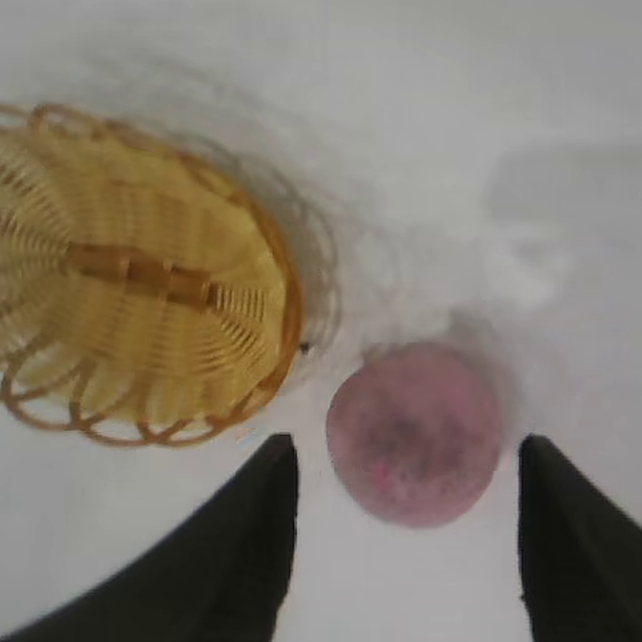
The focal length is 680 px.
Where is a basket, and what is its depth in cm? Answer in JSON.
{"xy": [125, 281], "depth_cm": 27.7}
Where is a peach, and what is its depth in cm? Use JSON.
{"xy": [413, 432], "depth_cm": 21.2}
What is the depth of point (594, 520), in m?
0.092
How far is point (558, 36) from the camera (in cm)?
23.2
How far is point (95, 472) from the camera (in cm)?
29.8
